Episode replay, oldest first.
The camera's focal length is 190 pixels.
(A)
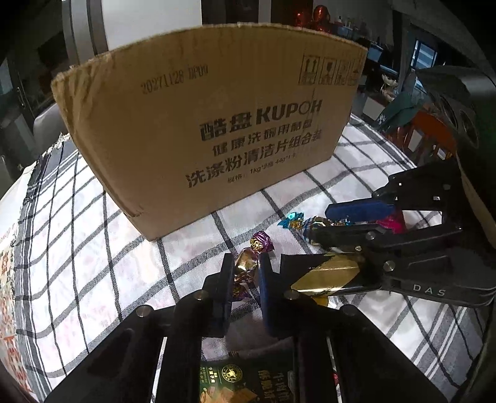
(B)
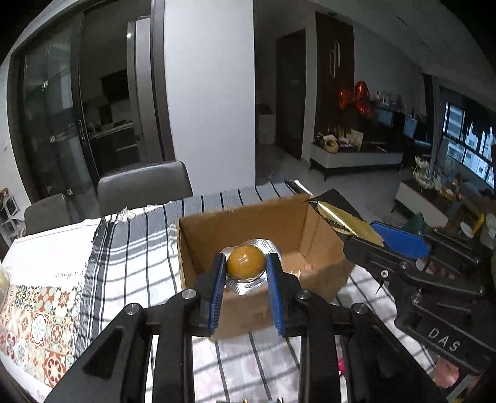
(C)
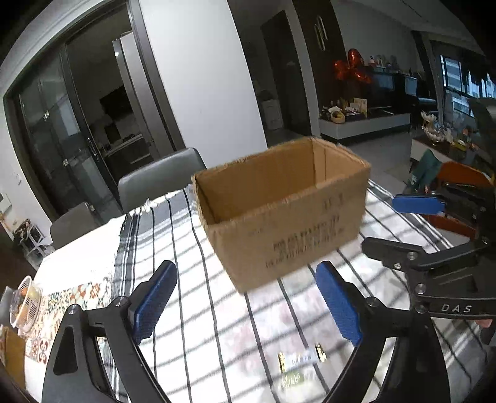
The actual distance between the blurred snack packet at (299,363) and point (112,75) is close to 397.0 cm.
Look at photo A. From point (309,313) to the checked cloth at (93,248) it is 20.8 cm.
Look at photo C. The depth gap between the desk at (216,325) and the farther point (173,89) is 77.5 cm.
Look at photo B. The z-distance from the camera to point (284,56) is 235.9 cm.
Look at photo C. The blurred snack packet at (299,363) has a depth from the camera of 17.9 cm.
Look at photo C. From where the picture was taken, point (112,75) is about 205.7 cm away.
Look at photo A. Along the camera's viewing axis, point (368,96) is 134.6 cm out.
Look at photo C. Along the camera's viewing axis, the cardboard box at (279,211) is 20.2 cm out.
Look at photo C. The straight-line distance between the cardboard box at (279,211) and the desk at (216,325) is 19.8 cm.
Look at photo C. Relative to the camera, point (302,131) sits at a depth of 286.6 cm.
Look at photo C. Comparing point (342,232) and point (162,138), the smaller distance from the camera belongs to point (342,232).
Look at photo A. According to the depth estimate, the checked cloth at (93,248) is 15.3 cm from the camera.
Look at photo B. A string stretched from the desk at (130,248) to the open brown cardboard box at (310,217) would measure 43.9 cm.
